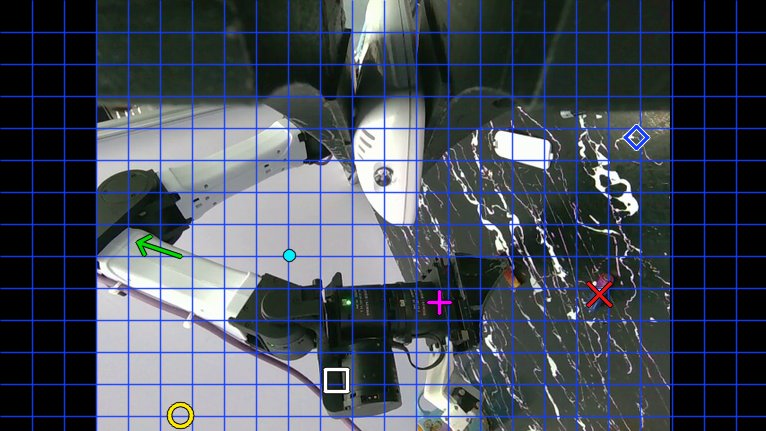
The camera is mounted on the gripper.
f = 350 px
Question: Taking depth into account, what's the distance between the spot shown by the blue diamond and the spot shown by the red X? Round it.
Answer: 14 cm

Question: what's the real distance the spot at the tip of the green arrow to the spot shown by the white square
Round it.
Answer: 26 cm

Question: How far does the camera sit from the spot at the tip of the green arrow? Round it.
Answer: 38 cm

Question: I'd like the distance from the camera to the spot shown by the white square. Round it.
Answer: 31 cm

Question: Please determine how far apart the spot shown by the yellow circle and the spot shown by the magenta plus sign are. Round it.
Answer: 62 cm

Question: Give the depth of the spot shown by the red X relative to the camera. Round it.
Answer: 30 cm

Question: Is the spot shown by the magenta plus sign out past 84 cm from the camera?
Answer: No

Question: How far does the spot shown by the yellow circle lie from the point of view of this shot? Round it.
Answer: 67 cm

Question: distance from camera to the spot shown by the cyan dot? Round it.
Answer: 80 cm

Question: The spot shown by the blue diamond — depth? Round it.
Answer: 24 cm

